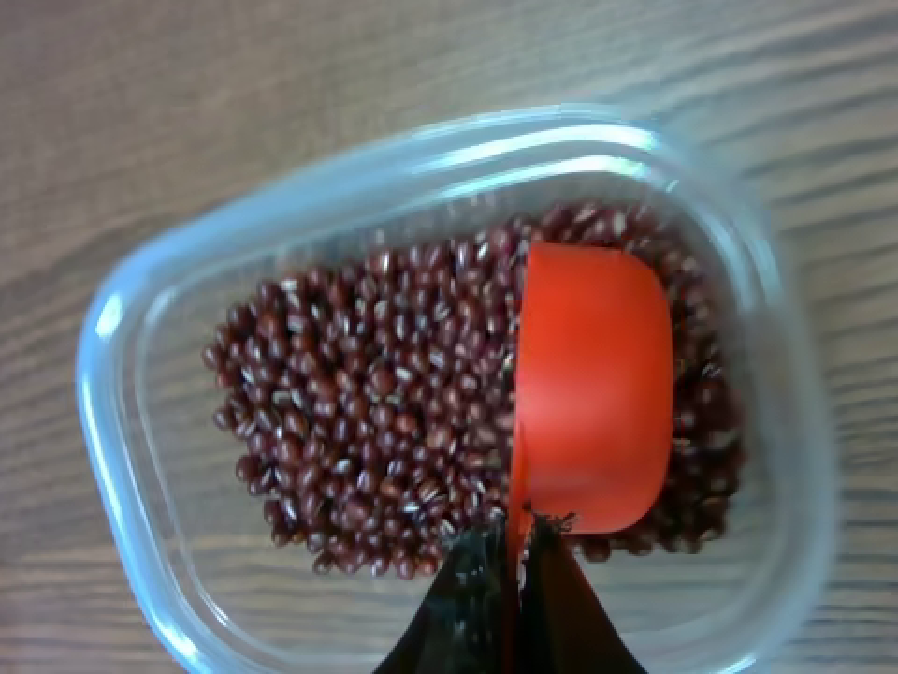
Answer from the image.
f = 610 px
What is the longest dimension of the red scoop located at (588, 382)?
about 2.4 inches
Which object, the red scoop located at (588, 382) or the tub located at (141, 319), has more distance to the camera?
the tub
